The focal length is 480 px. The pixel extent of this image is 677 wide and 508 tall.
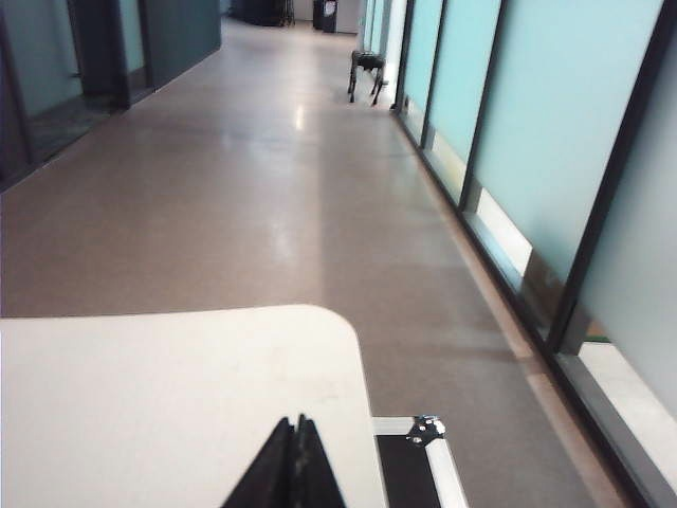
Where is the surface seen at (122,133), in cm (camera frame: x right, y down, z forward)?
(-142.7, -76.1, 310.3)

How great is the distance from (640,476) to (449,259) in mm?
1070

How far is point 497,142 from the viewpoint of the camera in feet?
6.421

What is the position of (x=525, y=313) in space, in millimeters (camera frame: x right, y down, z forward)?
(612, 208, 1635)

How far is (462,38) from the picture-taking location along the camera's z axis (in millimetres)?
2432

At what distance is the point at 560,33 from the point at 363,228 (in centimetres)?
107.6

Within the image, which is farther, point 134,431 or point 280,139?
point 280,139

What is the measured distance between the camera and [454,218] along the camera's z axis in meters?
2.388

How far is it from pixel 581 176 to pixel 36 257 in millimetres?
1857

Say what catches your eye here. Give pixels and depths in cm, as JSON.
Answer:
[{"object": "similar case", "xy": [417, 465], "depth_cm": 57.7}]

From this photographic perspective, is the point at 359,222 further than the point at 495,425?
Yes

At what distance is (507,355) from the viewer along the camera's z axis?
4.916 ft

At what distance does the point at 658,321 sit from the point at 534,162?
752 mm

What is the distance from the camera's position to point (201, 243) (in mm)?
1958

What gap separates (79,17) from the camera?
9.427 feet

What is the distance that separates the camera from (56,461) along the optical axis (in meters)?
0.274

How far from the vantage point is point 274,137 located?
330.8 cm
